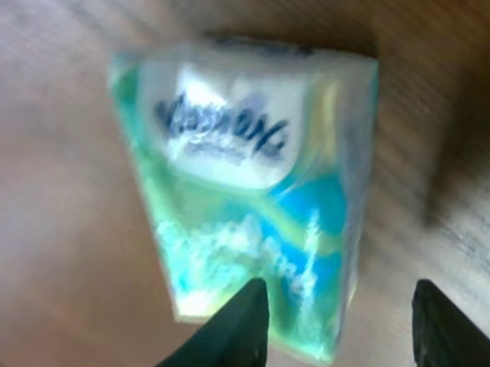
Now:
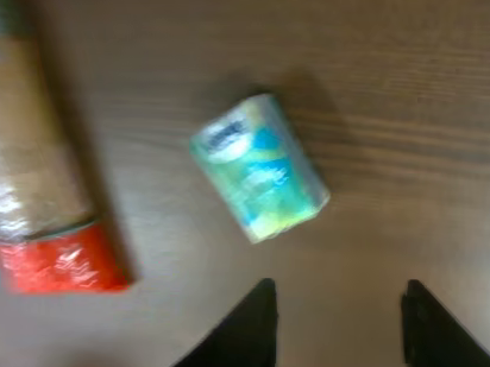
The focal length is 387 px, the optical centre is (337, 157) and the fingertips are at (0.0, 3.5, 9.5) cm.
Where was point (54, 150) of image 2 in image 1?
out of view
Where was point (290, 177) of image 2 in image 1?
[323, 297]
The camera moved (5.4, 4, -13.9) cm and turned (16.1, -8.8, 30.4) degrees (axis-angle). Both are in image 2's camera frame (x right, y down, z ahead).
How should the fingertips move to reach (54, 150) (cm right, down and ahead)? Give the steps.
Same point in image 1: out of view, so can't triangulate
Depth ~ 25.9 cm
Right of the camera ~ -19.2 cm
Down from the camera ~ -0.5 cm
From the fingertips = (right, down, depth) - fingertips = (-19.2, -0.5, 25.9) - (0.0, 3.5, 9.5) = (-19.2, -4.0, 16.4) cm
Between the fingers? no
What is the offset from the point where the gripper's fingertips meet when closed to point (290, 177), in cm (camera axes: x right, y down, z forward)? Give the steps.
Same point in image 1: (323, 297)
Lens distortion: small
Without the rotation = (323, 297) rotated by (-16.1, 8.8, -30.4) degrees = (501, 405)
Parallax in y = 405 - 177 = 228 px
Pixels from centre = 405 - 157 = 248 px
Depth = (focal length * move down - pixels from centre * move ahead) / parallax = (387 * 4 - 248 * (-13.9)) / 228 = (1548 - (-3447.2)) / 228 = 4995.2 / 228 = 21.9 cm
Right of the camera = (x - centre x) * depth / focal length = (290 - 337) * 21.9 / 387 = -2.7 cm
Down from the camera = (y - centre y) * depth / focal length = (177 - 157) * 21.9 / 387 = 1.1 cm
From the fingertips = (right, down, depth) - fingertips = (-2.7, 1.1, 21.9) - (0.0, 3.5, 9.5) = (-2.7, -2.4, 12.4) cm
Between the fingers? no
